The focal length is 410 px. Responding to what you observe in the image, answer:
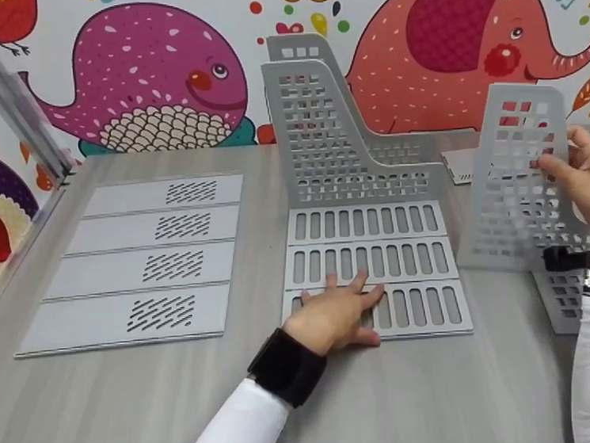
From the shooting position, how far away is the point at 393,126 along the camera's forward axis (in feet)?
2.636

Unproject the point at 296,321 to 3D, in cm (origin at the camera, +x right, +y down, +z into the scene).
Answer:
(0.4, 10.6, 45.4)

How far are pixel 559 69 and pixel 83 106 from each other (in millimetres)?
879

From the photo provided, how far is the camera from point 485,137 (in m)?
0.467

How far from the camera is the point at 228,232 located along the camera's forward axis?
702 mm

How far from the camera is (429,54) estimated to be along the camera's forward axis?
0.689m

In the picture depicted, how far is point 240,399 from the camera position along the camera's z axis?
0.431 m

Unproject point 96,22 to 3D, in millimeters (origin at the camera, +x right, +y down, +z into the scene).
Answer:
(-312, -317, 694)

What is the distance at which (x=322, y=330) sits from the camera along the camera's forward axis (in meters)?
0.447

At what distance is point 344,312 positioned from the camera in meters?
0.477

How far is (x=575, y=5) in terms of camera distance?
606 mm

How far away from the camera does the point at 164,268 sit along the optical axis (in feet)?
2.204

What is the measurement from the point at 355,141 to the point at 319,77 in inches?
4.60

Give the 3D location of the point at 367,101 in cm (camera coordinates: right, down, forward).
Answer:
(13.8, -22.9, 76.4)
